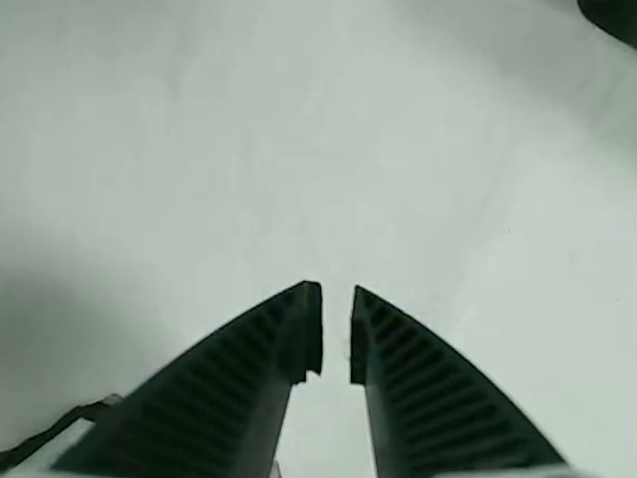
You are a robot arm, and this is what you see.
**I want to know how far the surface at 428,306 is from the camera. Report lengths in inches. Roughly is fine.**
Somewhere near 10 in.

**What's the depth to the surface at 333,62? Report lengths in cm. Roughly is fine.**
22 cm or so.

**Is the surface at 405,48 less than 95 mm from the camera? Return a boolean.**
false

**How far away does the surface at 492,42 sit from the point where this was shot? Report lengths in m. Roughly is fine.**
0.22 m.

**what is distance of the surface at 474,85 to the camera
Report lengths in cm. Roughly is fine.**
23 cm, roughly.

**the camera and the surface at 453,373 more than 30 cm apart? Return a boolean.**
false

